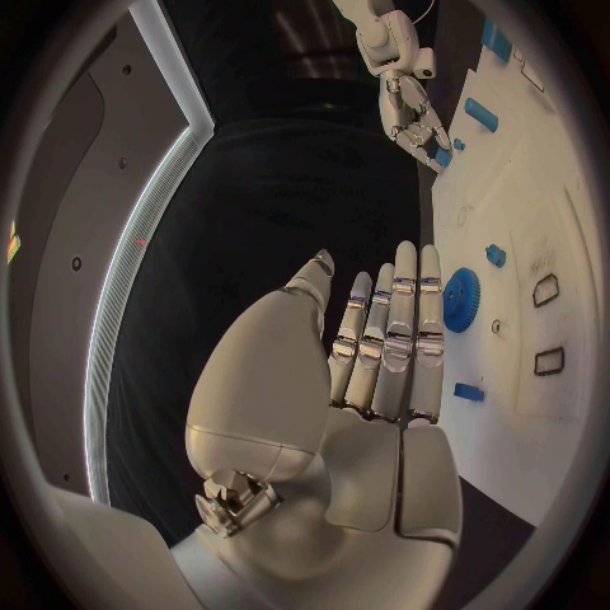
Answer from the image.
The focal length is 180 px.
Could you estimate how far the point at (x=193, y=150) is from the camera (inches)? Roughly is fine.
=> Around 37 in.
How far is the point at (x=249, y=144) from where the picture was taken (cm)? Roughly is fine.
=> Estimated at 84 cm.
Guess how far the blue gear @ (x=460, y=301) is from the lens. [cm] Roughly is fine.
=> 15 cm from the camera.
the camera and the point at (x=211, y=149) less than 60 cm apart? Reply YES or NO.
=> NO
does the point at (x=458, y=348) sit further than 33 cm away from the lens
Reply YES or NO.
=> NO
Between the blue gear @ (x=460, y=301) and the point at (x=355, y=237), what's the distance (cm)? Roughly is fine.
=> The distance is about 51 cm.
